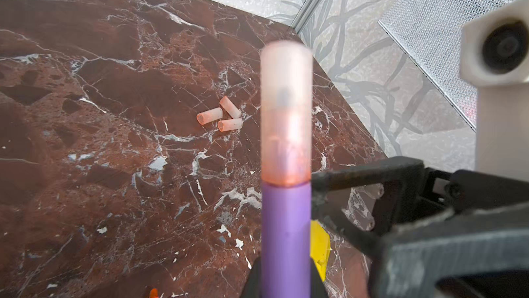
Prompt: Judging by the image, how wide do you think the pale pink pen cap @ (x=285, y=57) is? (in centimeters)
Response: 1.4 cm.

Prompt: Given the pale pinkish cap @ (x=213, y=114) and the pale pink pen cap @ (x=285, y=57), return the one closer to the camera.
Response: The pale pink pen cap.

